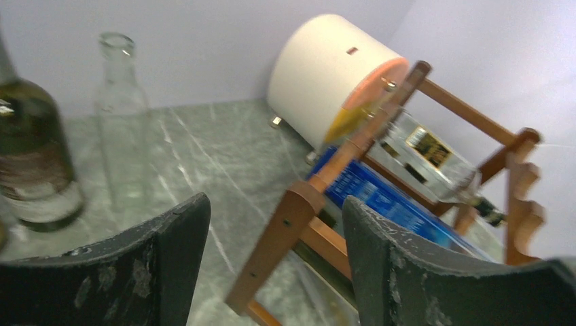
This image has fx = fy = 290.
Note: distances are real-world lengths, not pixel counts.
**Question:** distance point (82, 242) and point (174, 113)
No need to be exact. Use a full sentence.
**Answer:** A straight line from point (82, 242) to point (174, 113) would be 30 cm long.

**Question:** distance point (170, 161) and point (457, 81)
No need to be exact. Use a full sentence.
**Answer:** A straight line from point (170, 161) to point (457, 81) would be 70 cm long.

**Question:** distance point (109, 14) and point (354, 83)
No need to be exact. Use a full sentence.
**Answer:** A straight line from point (109, 14) to point (354, 83) would be 39 cm long.

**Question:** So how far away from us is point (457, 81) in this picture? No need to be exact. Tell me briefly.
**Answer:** Measured from the camera, point (457, 81) is 73 cm away.

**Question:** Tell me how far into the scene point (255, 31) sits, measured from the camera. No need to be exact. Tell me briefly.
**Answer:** Looking through the camera, point (255, 31) is about 59 cm away.

